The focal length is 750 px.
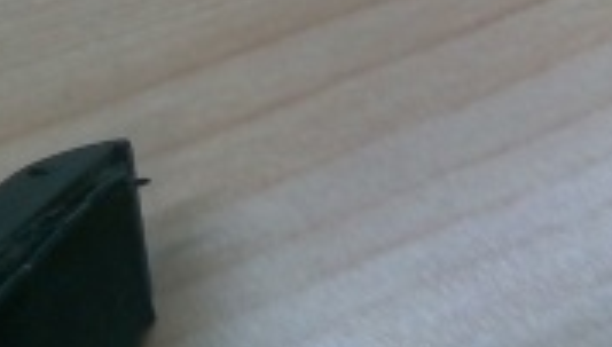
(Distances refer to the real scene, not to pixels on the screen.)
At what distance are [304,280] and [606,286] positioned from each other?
0.040m

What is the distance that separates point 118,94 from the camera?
0.119m

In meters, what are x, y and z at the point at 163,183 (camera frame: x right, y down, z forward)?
(-0.020, 0.001, 0.112)

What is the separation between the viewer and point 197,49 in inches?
4.70

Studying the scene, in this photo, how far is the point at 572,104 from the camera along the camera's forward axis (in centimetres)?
10.5

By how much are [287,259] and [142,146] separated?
0.029 m

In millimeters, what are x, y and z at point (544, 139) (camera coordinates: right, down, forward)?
(34, -5, 104)

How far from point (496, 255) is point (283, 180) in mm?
32

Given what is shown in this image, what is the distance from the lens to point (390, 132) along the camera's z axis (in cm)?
10.8

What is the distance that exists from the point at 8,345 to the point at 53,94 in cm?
6.0

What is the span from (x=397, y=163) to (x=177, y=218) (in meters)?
0.032

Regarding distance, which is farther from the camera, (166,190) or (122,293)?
(166,190)

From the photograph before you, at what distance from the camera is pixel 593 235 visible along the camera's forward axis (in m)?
0.097

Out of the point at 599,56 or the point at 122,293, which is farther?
the point at 599,56

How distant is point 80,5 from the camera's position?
0.126m

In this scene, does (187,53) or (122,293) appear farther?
(187,53)

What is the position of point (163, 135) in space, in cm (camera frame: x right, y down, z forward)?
(-2.0, -0.6, 11.5)

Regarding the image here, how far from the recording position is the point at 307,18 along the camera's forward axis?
118mm

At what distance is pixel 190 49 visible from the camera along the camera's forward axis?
0.120m

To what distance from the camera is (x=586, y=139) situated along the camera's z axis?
103 millimetres
